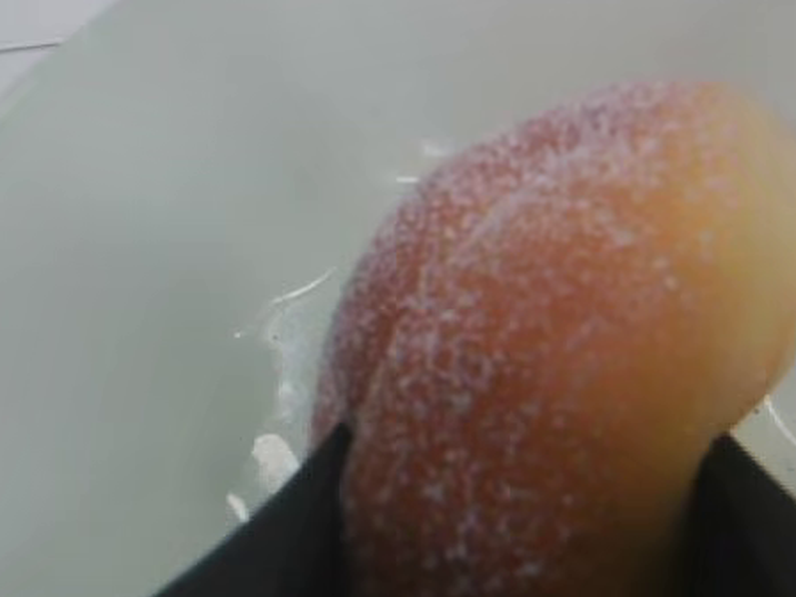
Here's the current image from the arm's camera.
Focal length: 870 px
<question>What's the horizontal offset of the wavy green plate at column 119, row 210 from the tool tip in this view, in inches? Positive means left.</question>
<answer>3.1</answer>
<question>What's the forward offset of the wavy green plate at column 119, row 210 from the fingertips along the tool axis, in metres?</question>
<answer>0.058</answer>
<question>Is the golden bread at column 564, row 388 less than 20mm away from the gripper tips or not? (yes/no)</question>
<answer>No</answer>
